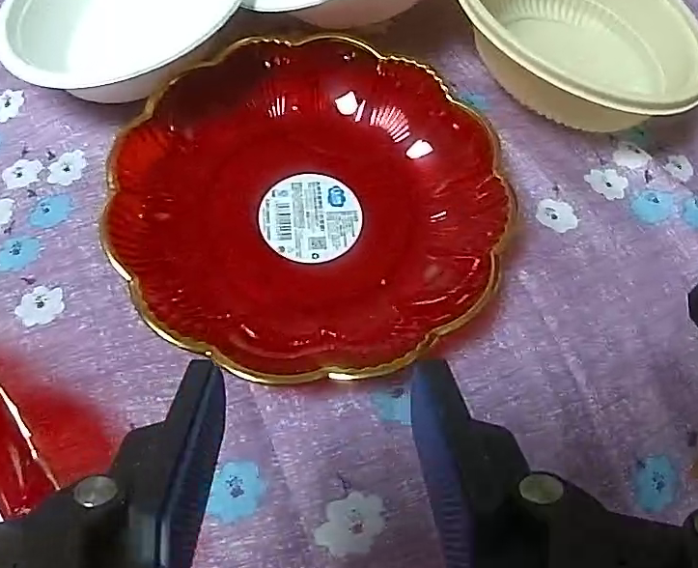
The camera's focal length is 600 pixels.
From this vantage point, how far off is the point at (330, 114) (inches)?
Estimated at 10.8 inches.

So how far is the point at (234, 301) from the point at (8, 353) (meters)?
Around 0.099 meters.

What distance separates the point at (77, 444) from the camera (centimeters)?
Depth: 20.4 centimeters.

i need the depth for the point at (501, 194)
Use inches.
Its depth is about 9.3 inches.

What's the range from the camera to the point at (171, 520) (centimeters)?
Roughly 7.9 centimeters from the viewpoint.

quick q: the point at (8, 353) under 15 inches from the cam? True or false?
true

